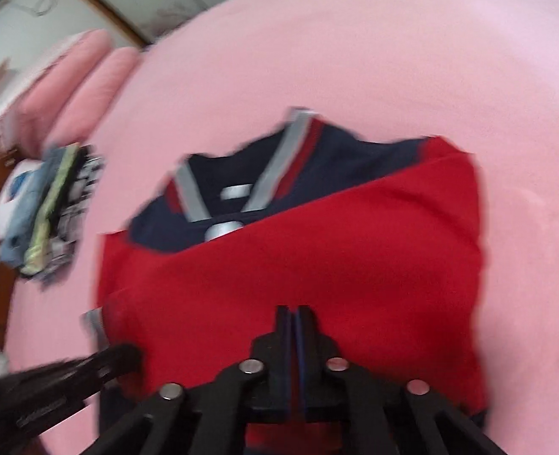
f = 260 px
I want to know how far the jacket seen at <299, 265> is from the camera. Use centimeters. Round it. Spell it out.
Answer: Thirteen centimetres
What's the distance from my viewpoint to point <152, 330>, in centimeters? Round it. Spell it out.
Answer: Seventeen centimetres
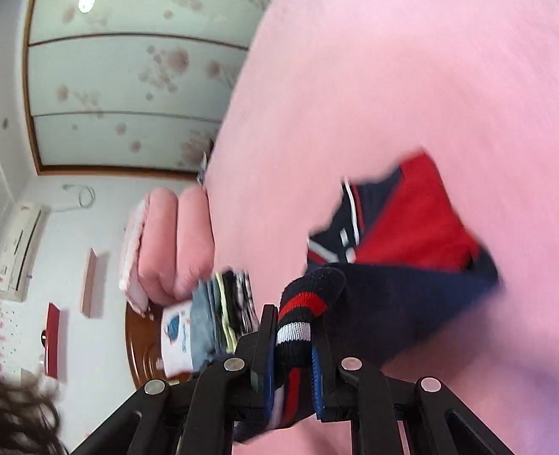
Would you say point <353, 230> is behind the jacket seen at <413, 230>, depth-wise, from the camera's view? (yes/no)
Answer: Yes
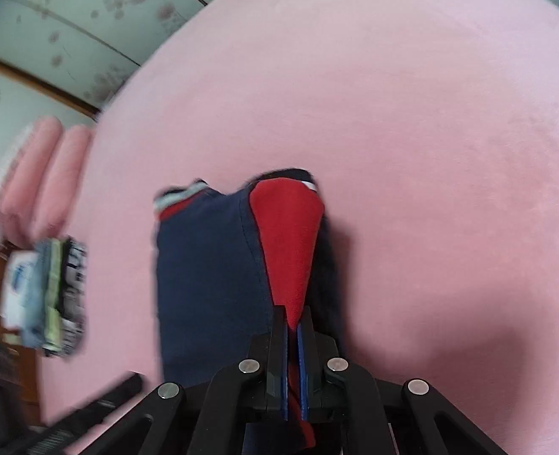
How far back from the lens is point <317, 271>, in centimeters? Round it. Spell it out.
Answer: Sixteen centimetres
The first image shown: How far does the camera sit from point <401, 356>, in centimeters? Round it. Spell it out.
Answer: Ten centimetres
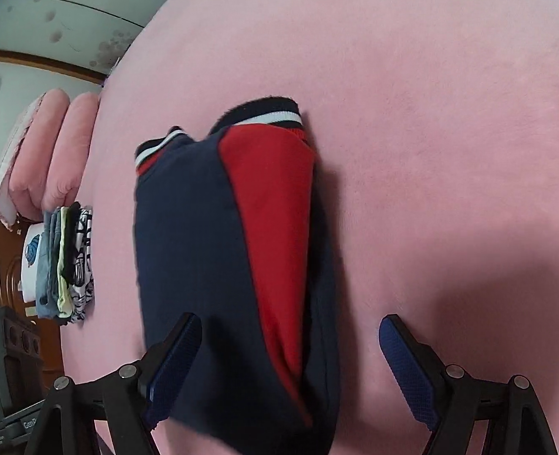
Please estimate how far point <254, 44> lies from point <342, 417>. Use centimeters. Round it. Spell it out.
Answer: Thirty-three centimetres
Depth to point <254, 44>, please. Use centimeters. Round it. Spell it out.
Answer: Twenty-three centimetres
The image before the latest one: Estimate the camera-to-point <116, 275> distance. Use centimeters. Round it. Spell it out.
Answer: Thirty-four centimetres
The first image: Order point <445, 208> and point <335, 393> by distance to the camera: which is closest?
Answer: Point <335, 393>
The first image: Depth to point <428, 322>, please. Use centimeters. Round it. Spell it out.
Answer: Ten centimetres
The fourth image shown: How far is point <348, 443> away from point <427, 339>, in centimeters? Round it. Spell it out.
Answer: Nine centimetres
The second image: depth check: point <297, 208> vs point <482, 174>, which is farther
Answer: Point <297, 208>
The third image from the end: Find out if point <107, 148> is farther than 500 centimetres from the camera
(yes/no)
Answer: No
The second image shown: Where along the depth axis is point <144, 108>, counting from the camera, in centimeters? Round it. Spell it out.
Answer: One hundred eighty-nine centimetres
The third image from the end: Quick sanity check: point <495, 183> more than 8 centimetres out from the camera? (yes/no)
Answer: Yes
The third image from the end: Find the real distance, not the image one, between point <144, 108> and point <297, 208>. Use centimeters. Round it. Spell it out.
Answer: Two hundred twelve centimetres
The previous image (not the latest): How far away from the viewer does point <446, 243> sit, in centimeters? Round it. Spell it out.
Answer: Fourteen centimetres
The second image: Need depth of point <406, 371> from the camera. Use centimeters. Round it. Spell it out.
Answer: Twenty-three centimetres
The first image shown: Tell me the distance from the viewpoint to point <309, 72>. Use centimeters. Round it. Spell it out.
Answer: Twenty-two centimetres
